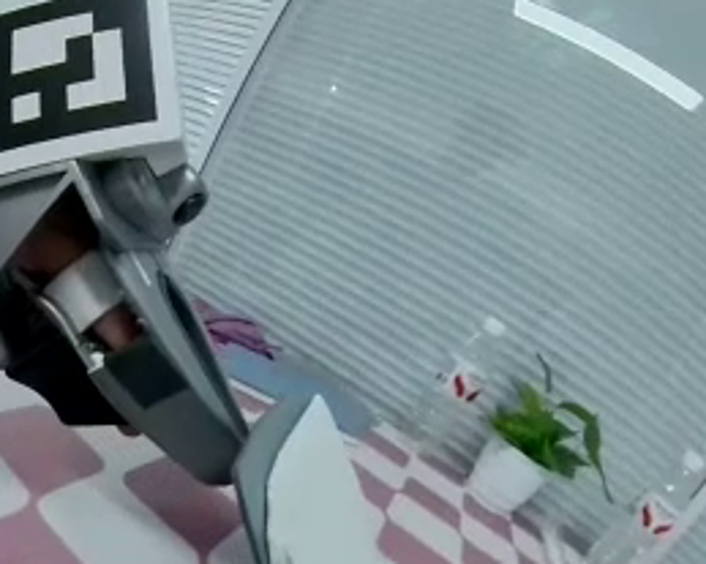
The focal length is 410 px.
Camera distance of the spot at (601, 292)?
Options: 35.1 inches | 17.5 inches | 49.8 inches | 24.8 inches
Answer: 24.8 inches
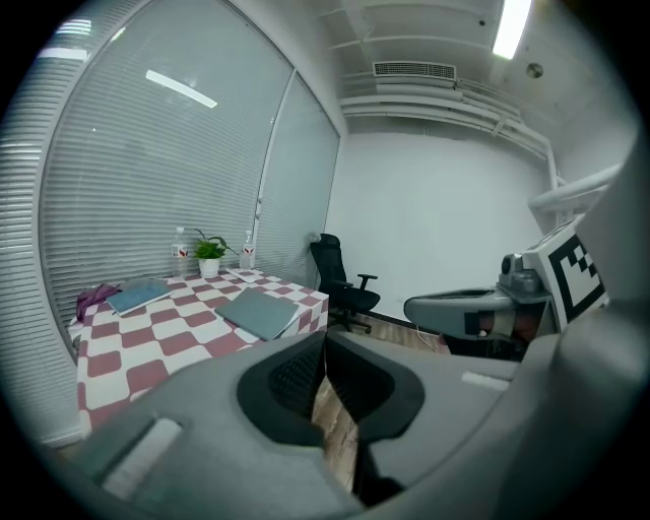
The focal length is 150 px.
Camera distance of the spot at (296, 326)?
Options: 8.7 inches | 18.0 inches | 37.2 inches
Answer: 18.0 inches
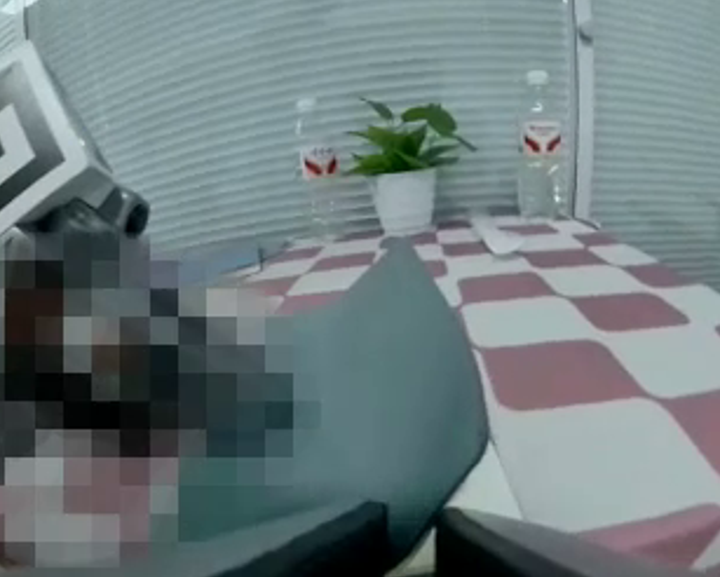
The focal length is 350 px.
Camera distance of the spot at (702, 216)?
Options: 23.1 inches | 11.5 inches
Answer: 23.1 inches
